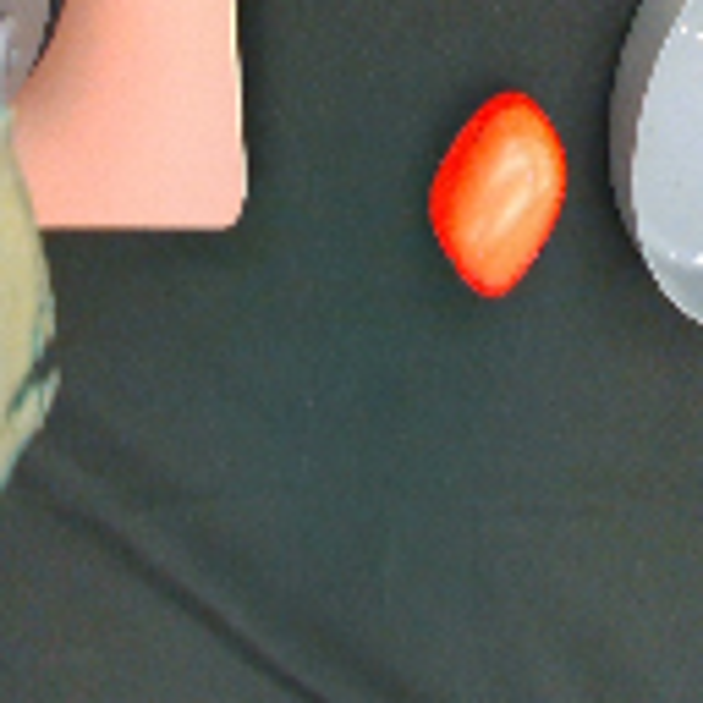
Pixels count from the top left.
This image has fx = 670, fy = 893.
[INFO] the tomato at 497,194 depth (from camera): 26.7 cm
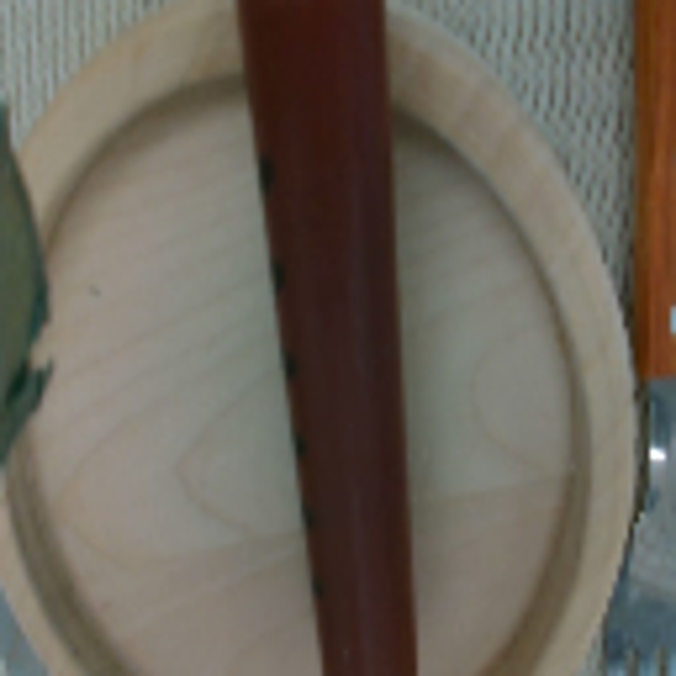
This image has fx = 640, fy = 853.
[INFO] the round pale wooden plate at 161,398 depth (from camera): 12.4 cm
